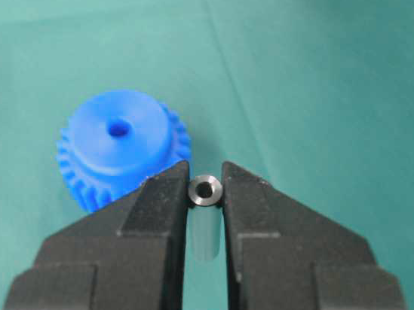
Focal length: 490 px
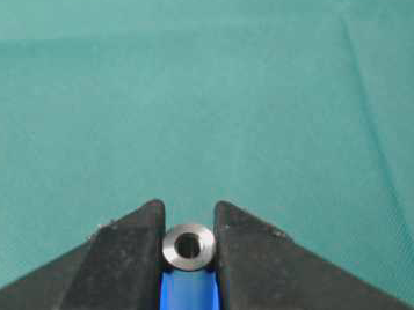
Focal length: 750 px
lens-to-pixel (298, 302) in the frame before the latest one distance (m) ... 0.078
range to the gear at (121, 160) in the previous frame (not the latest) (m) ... 0.268
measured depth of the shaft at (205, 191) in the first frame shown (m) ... 0.145
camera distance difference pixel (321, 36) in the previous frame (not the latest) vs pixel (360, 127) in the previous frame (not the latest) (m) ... 0.051
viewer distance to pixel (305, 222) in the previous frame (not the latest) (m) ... 0.101
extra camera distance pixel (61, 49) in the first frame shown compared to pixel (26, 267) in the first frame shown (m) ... 0.100
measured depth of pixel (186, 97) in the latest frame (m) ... 0.306
